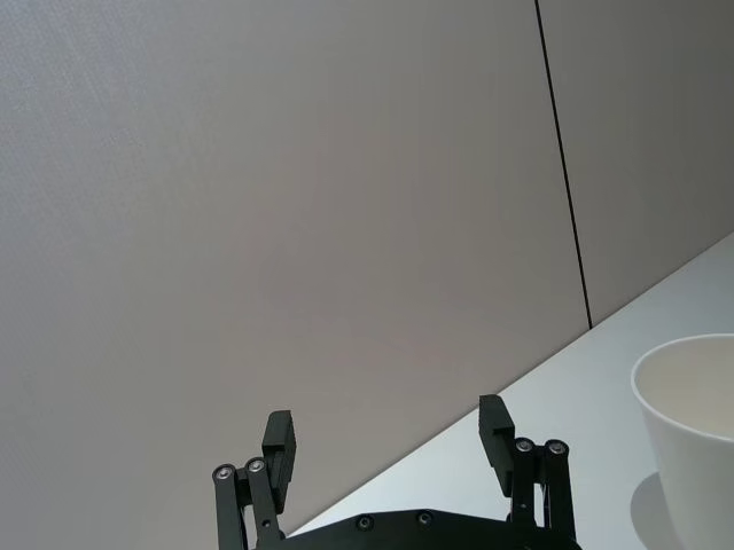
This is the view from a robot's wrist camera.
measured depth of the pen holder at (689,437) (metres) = 0.196
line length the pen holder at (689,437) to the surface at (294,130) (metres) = 0.285
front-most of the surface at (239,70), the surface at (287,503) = surface at (239,70)
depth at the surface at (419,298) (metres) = 0.384
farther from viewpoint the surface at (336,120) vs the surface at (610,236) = surface at (610,236)
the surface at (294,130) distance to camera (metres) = 0.317
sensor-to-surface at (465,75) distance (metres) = 0.379
